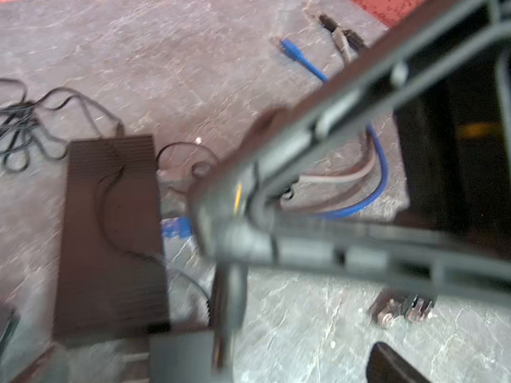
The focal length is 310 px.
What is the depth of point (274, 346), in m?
0.218
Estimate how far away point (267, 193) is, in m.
0.064
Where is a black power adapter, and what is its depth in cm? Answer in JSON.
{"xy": [189, 364], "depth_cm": 17.7}
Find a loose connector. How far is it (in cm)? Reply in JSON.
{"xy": [401, 308], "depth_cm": 24.1}
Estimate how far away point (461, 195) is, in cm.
7.4
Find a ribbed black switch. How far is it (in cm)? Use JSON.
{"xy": [110, 238], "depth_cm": 20.7}
